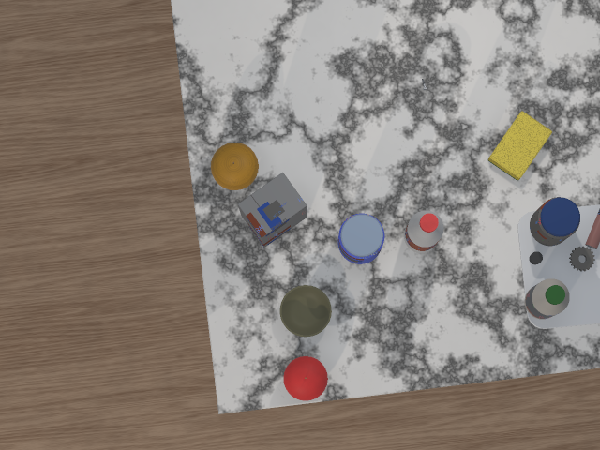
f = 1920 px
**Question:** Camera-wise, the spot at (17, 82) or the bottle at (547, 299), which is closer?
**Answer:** The bottle at (547, 299)

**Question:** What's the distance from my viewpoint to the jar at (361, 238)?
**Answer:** 3.23 m

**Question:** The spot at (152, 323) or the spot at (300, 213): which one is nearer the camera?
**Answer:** The spot at (300, 213)

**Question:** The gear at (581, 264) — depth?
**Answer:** 3.17 m

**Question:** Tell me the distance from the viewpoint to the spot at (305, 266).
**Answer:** 3.36 m

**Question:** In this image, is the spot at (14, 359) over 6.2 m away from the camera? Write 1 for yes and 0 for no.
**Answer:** 0

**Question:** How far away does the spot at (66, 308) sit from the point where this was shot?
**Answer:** 3.99 m

